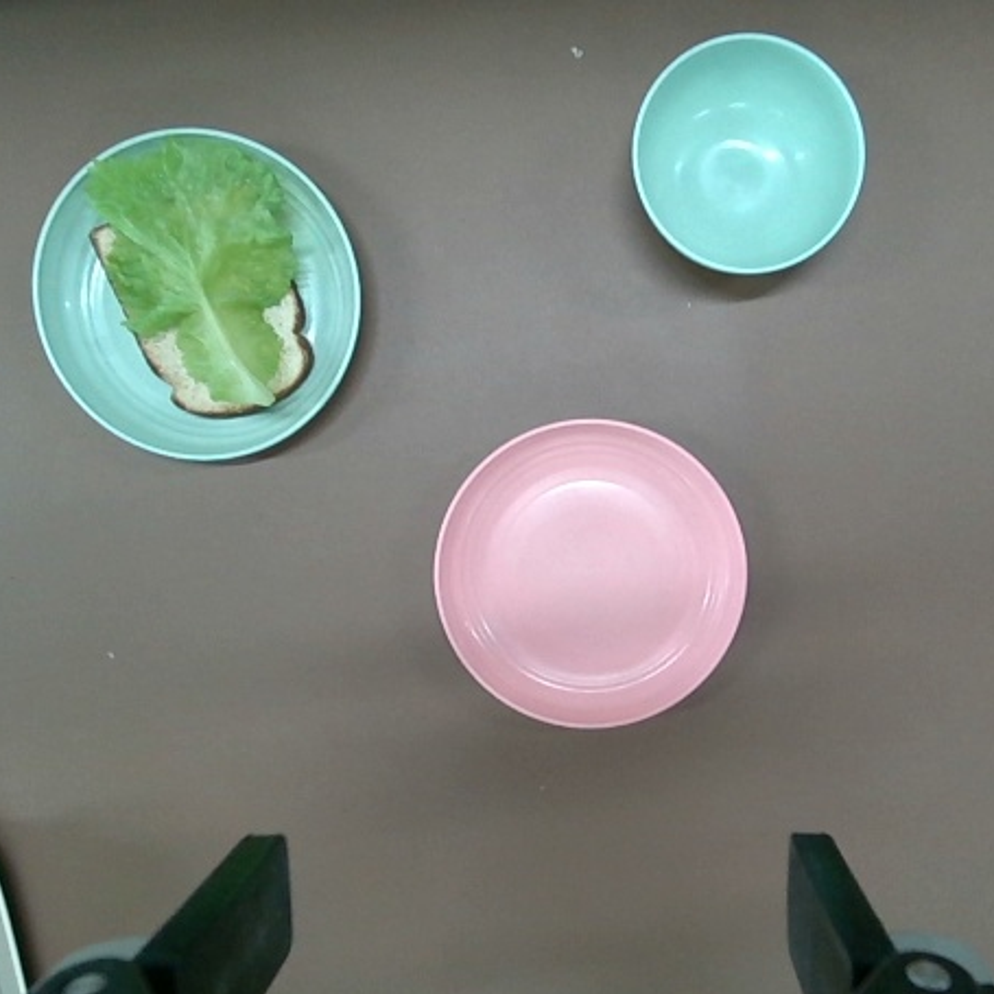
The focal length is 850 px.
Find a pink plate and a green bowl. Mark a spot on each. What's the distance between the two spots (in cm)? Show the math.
Pink plate: at (590, 573), depth ≈ 56.0 cm
Green bowl: at (750, 132), depth ≈ 52.1 cm
Gap in the image plane ≈ 29.2 cm
Depth gap = 56.0 - 52.1 = 3.9 cm
Total distance = sqrt(gap in the image plane^2 + depth gap^2) = sqrt(29.2^2 + 3.9^2) = 29.5 cm
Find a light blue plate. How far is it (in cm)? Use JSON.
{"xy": [95, 355], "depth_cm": 52.7}
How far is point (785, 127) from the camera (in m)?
0.516
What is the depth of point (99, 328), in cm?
52.9
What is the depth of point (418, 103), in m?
0.529
